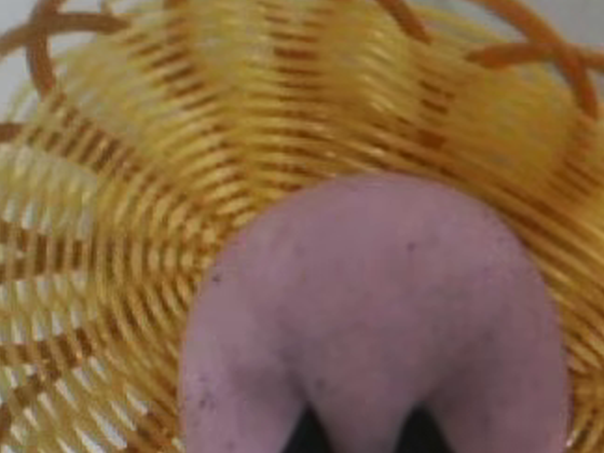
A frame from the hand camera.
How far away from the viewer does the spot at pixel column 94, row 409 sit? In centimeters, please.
18.1 centimeters
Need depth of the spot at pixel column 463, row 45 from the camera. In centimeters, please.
15.6 centimeters
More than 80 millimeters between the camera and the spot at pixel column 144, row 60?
Yes
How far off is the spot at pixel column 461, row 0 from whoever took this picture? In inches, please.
7.1 inches
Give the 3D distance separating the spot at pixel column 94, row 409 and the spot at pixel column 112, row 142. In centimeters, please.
5.0 centimeters
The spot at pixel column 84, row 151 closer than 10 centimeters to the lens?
No
